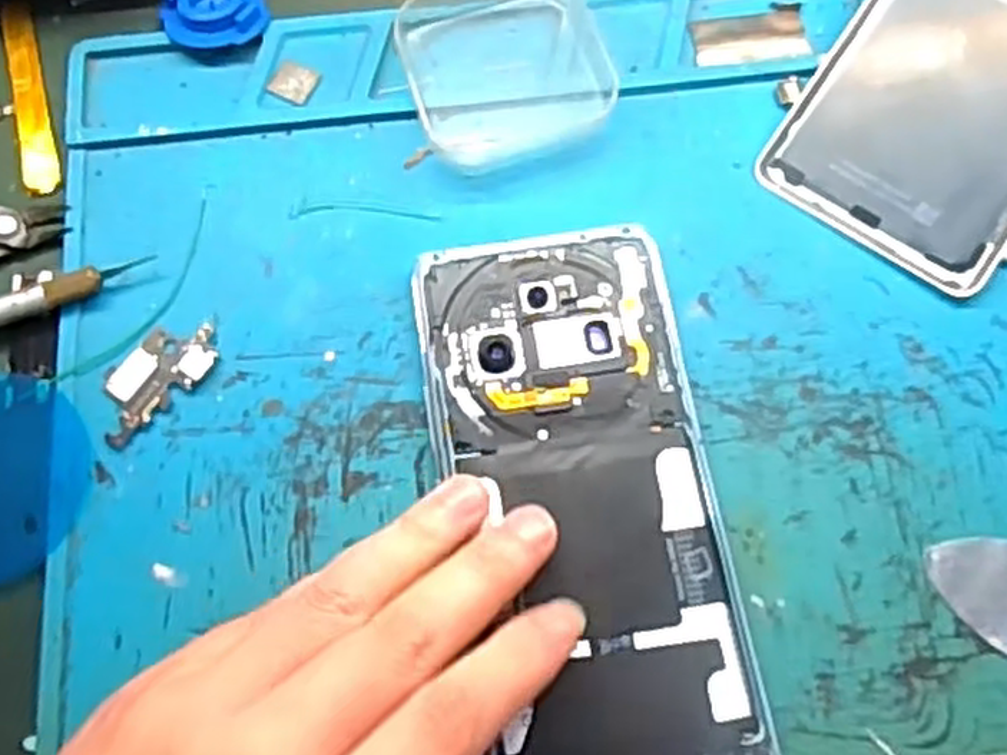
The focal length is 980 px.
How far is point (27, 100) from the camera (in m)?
0.326
